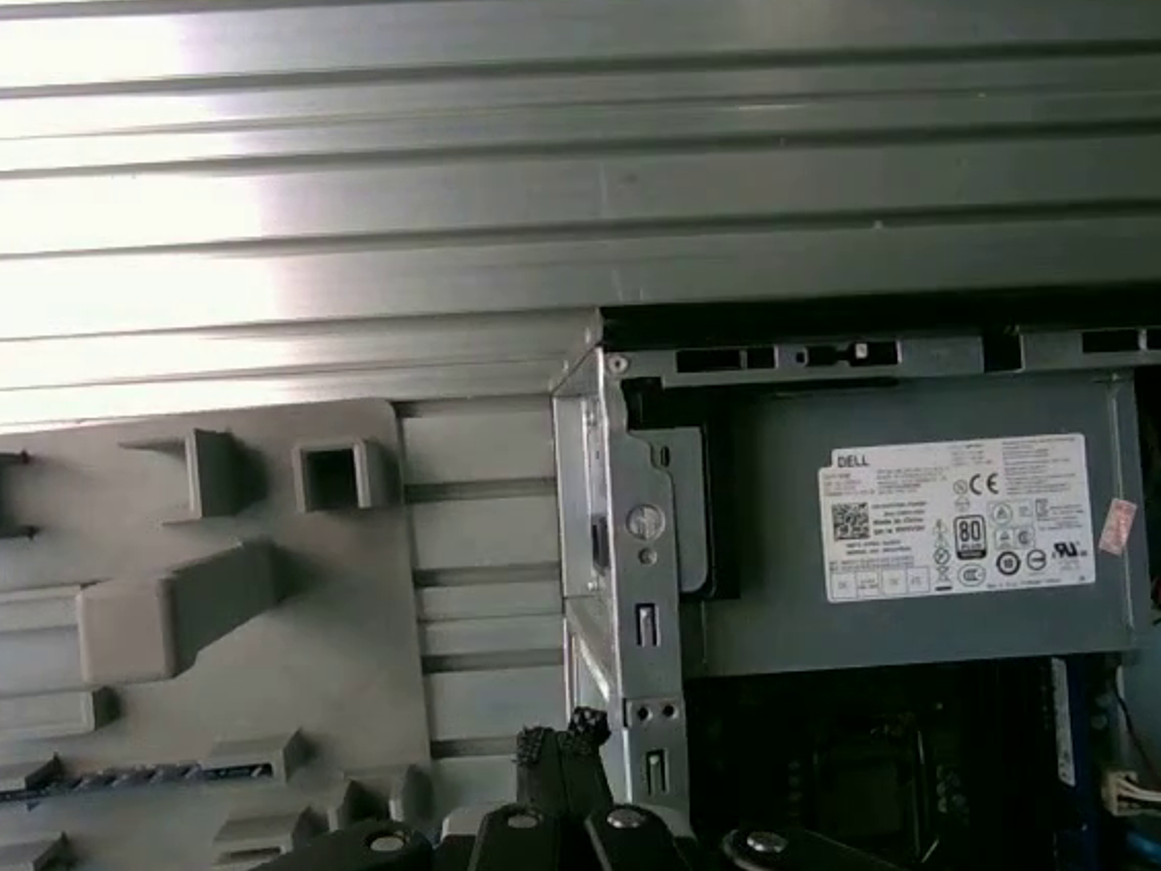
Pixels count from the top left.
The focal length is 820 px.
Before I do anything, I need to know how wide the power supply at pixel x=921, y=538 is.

78 mm

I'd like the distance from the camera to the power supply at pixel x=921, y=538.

227 mm

